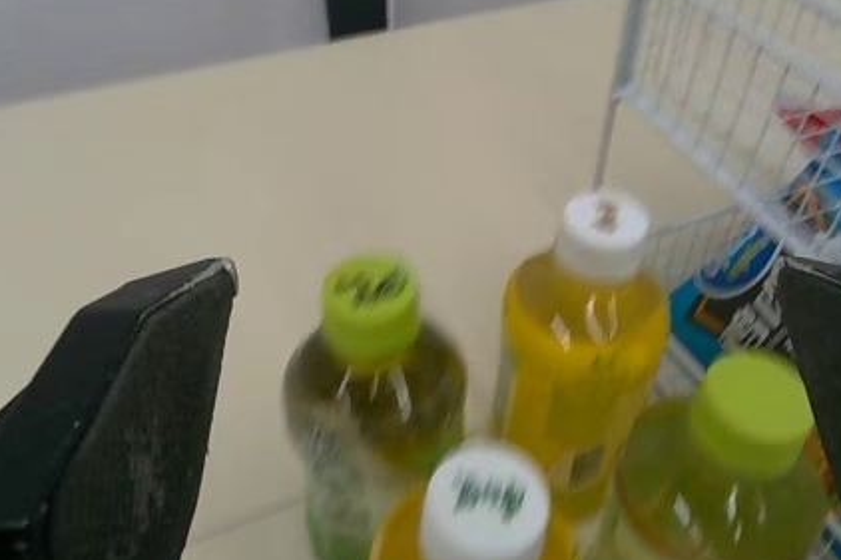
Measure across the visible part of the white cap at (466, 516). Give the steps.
True span ≈ 3.0 cm
Opposite edges: (422, 510), (547, 528)
Span in the image = √((547 - 422)² + (528 - 510)²) = 126 px
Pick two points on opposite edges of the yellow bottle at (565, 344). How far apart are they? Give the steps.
True span ≈ 5.4 cm
Opposite edges: (504, 323), (653, 376)
Span in the image = √((653 - 504)² + (376 - 323)²) = 158 px
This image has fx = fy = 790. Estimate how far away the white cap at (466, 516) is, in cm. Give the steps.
Depth = focal length × true span / span in the image = 790 × 3.0 / 126 = 18.8 cm
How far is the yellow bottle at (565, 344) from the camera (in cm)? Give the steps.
Depth = focal length × true span / span in the image = 790 × 5.4 / 158 = 27.0 cm
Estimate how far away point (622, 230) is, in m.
0.26
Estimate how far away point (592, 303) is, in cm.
26.5
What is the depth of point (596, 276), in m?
0.26
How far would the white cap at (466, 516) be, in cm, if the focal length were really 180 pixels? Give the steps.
Depth = focal length × true span / span in the image = 180 × 3.0 / 126 = 4.3 cm
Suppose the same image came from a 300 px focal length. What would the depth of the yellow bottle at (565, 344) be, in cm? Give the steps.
Depth = focal length × true span / span in the image = 300 × 5.4 / 158 = 10.3 cm
